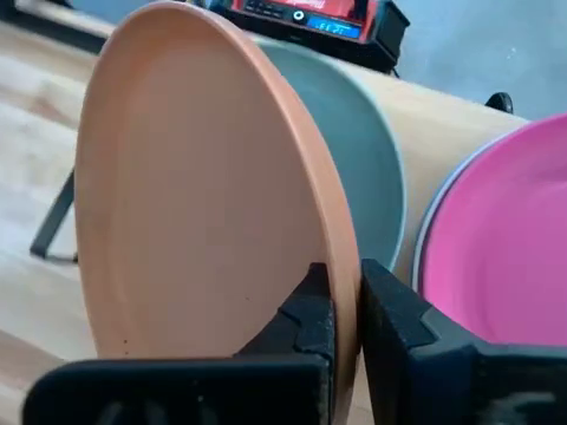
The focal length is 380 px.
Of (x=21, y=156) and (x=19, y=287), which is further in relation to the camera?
(x=21, y=156)

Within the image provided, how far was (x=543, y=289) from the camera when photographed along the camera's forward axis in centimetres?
20.7

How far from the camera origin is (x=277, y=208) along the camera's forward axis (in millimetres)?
129

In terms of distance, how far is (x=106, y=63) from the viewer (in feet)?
0.558

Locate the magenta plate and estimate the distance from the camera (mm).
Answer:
(566,224), 206 mm

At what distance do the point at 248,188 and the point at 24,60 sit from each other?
501 mm

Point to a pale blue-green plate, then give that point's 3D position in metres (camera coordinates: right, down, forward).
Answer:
(377, 177), at (0.049, -0.018, 0.198)

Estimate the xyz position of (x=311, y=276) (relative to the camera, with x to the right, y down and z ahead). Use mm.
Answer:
(7, 16, 94)

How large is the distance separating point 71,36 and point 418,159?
45.8 centimetres

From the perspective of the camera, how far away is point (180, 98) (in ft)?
0.529

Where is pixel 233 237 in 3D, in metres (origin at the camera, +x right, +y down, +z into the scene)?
(-0.019, 0.010, 0.150)

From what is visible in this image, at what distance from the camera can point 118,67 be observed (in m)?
0.172

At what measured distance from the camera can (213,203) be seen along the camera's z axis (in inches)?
6.21

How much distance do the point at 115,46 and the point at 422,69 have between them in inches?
54.02

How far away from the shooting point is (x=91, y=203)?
212 millimetres

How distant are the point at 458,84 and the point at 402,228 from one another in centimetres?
132.4

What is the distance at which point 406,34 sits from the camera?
4.501 ft

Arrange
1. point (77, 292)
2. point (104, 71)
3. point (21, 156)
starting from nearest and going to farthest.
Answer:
point (104, 71), point (77, 292), point (21, 156)

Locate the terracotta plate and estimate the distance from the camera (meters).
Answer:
(206,188), 0.160 meters

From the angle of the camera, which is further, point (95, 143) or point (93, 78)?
point (95, 143)
